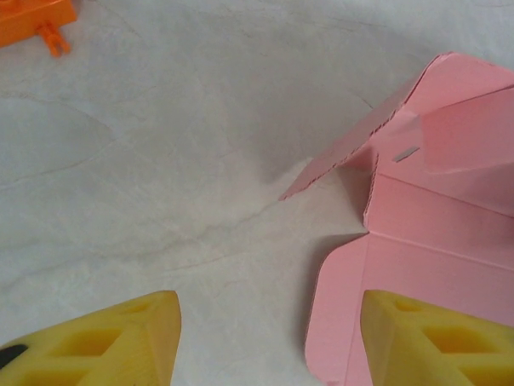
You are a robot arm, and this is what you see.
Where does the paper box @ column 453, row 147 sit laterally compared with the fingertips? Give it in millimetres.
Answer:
77 mm right.
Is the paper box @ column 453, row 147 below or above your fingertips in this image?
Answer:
The paper box @ column 453, row 147 appears above the fingertips in the image.
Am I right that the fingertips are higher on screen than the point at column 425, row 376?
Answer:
Yes.
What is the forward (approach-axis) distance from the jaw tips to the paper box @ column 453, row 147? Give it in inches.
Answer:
That'd be 2.5 in.
